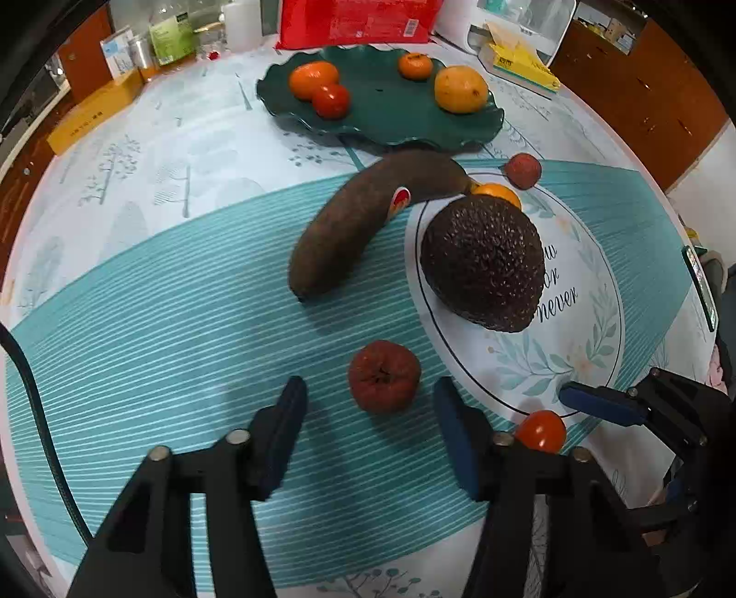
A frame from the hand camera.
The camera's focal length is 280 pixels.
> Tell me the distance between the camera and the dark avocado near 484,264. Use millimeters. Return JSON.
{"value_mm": 106}
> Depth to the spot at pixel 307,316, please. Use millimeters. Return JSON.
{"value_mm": 144}
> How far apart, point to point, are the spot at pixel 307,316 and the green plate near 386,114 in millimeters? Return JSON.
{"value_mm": 196}
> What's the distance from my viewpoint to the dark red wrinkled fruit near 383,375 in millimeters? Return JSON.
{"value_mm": 111}
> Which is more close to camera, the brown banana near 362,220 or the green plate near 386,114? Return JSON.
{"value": "brown banana"}
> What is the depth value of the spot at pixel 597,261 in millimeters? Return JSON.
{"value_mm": 187}
